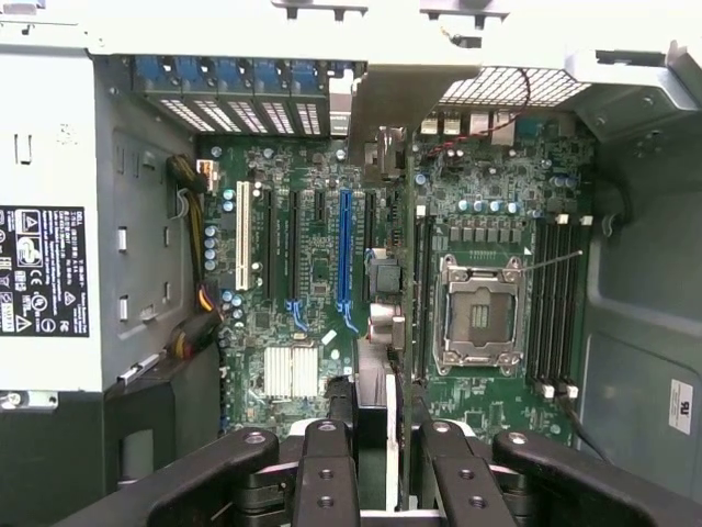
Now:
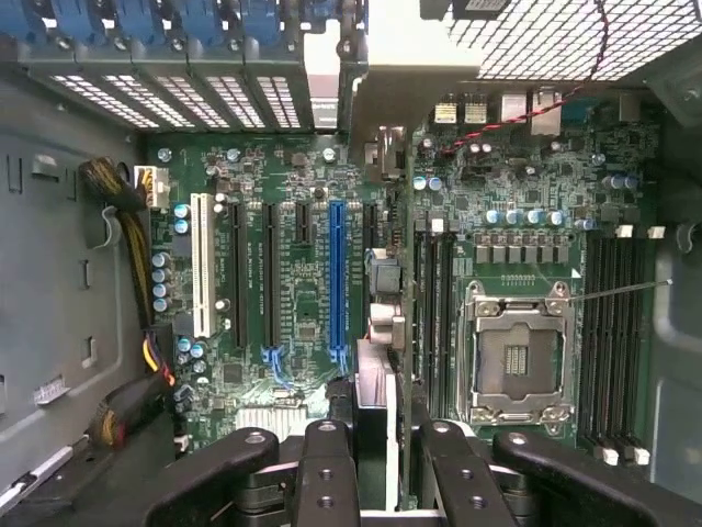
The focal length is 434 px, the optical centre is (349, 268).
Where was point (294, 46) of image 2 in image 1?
[323, 86]
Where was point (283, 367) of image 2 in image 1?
[301, 315]
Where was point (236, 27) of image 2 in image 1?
[286, 72]
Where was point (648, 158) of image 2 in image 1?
[585, 164]
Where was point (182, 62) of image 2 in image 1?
[250, 94]
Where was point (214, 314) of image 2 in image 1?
[250, 273]
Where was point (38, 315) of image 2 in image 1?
[143, 260]
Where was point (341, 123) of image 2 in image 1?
[351, 132]
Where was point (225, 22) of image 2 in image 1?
[279, 70]
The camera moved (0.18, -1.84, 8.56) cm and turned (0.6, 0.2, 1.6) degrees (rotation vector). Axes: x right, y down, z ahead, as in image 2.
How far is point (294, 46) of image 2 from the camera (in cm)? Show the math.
Match in image 1: (323, 86)
Lens distortion: small
Corrected for the turn = (323, 86) rotated by (-0.6, -0.2, -1.6) degrees = (317, 92)
Shift in y = 92 - 46 = 46 px
Pixels from centre = 92 - 268 = -176 px
Depth = (focal length · move down - pixels from centre · move ahead) / shift = (434 · (-1.84) - (-176) · 8.56) / 46 = (-798.56 - (-1506.56)) / 46 = 708 / 46 = 15.4 cm
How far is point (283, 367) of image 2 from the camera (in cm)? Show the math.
Match in image 1: (301, 315)
Lens distortion: small
Corrected for the turn = (301, 315) rotated by (-0.6, -0.2, -1.6) degrees = (301, 321)
Shift in y = 321 - 367 = -46 px
Pixels from centre = 321 - 268 = 53 px
Depth = (focal length · move down - pixels from centre · move ahead) / shift = (434 · (-1.84) - 53 · 8.56) / (-46) = (-798.56 - 453.68) / (-46) = -1252.24 / (-46) = 27.2 cm
